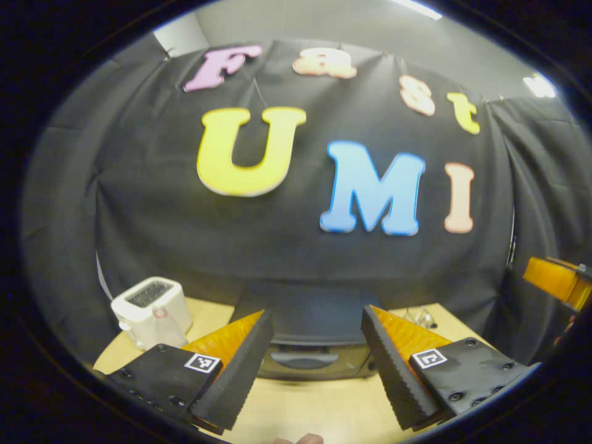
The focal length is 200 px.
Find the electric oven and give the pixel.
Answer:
[311, 345]

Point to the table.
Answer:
[311, 407]

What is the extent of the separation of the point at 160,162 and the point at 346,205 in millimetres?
607

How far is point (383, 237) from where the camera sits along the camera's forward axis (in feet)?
1.770

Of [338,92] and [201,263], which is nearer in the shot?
[338,92]

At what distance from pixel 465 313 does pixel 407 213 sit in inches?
24.45

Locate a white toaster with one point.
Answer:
(147, 305)

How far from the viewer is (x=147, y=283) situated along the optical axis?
398 millimetres

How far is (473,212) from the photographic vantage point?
51.6 centimetres

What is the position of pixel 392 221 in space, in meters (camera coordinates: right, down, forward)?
(0.281, -0.002, 0.528)

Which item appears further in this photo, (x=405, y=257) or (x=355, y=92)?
(x=405, y=257)

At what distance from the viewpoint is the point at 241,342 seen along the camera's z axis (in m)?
0.094

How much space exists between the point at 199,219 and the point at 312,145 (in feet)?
1.326

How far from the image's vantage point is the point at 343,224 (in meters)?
0.529

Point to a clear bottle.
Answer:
(166, 330)

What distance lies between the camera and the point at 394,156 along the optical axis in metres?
0.497

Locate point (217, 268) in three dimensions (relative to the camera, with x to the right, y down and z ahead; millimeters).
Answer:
(-252, 166, 577)

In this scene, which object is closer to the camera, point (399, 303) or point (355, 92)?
point (355, 92)

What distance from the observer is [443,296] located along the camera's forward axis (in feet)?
1.951

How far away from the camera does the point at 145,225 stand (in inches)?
21.79

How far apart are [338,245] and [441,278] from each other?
0.457 m
